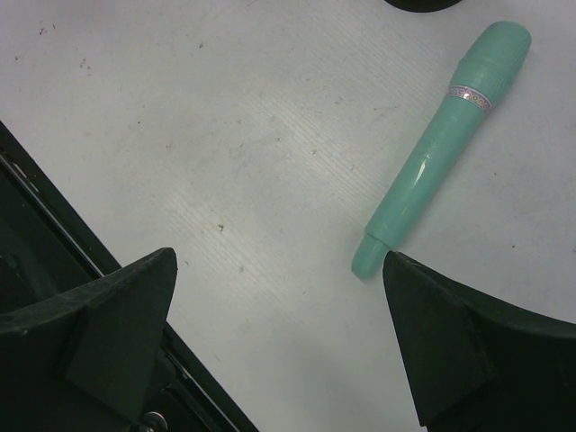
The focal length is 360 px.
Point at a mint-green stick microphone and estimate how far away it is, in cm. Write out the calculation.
Pixel: (482, 78)
Edges: (352, 265), (519, 25)
Apparent span = √((519 - 352)² + (265 - 25)²) = 292 px
Physical span ≈ 23.1 cm
Depth = focal length × physical span / apparent span = 360 × 23.1 / 292 = 28.5 cm
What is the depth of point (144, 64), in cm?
37.5
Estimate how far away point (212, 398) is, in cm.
34.2
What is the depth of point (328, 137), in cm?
33.4
